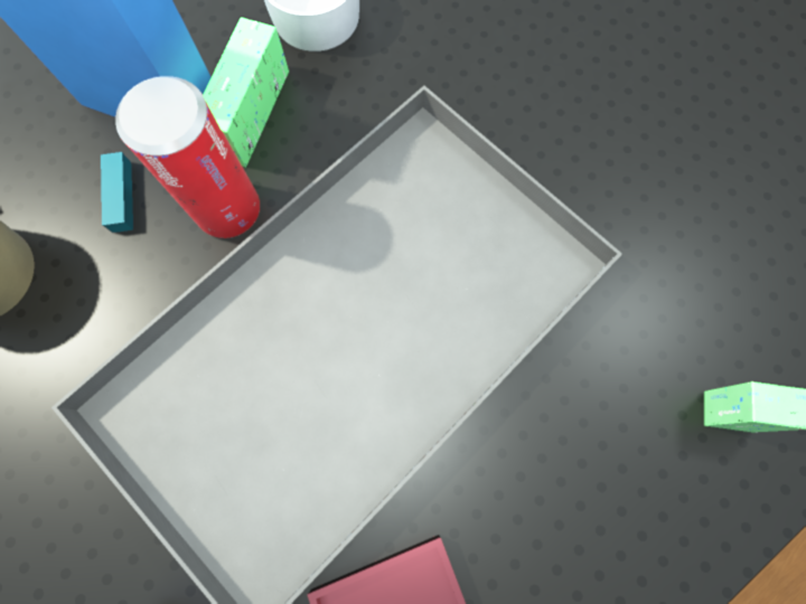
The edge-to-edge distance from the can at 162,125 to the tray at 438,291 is 0.6 in.
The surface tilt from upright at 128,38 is 0°.
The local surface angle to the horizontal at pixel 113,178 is 0°.
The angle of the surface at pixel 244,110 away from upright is 1°.
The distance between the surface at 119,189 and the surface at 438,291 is 10.5 in.
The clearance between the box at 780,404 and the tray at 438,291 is 4.5 in.
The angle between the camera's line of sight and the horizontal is 75°.
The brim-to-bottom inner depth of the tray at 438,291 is 1.0 in.
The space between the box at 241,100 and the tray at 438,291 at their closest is 2.5 in.
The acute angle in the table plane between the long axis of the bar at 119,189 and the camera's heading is 10°.
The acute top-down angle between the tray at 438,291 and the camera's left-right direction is 45°.
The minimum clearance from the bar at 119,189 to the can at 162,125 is 2.0 in.
